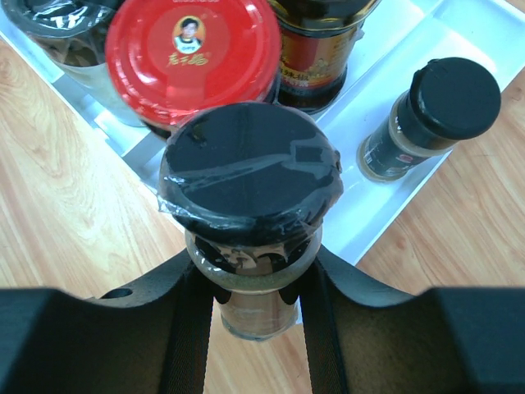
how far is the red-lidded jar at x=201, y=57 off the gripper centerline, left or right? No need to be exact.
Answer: Left by 2 centimetres.
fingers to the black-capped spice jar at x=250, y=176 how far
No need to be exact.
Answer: 8 centimetres.
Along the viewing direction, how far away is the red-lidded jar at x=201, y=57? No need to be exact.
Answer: 11 centimetres.
